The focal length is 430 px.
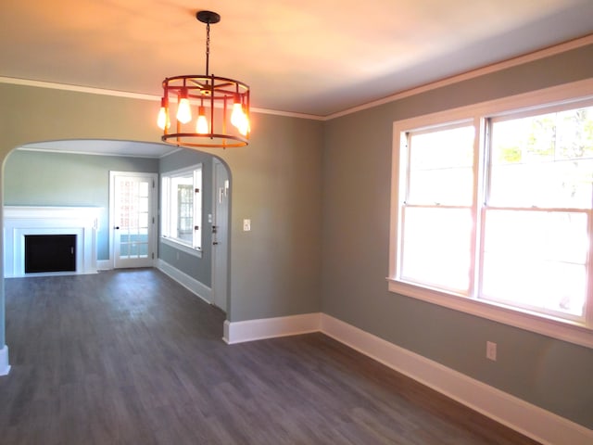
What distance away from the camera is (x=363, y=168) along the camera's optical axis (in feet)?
14.1

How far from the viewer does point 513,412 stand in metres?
2.89

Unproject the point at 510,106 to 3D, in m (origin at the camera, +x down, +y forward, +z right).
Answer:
(-0.80, 2.92, 1.46)

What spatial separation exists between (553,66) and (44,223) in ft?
27.8

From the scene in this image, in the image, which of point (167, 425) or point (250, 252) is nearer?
point (167, 425)

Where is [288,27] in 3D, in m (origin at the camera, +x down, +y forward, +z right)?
(-1.11, 2.44, -0.05)

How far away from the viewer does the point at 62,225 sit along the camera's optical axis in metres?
8.30

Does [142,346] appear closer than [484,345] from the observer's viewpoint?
No

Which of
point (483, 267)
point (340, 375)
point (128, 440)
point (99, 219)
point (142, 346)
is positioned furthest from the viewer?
point (99, 219)

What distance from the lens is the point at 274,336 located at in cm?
475

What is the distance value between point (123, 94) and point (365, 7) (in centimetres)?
259

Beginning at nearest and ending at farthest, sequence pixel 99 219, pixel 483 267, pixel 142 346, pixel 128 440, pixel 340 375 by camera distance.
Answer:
pixel 128 440
pixel 483 267
pixel 340 375
pixel 142 346
pixel 99 219

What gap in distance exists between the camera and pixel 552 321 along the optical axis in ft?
8.79

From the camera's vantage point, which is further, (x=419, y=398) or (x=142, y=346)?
(x=142, y=346)

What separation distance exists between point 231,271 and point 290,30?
2700mm

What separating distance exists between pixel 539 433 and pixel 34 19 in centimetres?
394

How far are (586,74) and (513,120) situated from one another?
1.72 ft

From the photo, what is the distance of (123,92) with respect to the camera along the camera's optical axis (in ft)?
12.8

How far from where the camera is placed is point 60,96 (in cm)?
371

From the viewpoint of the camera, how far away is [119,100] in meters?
3.91

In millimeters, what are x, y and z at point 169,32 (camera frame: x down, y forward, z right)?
(-1128, 2543, -758)

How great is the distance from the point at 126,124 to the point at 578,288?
3794 mm

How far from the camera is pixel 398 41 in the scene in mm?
2623
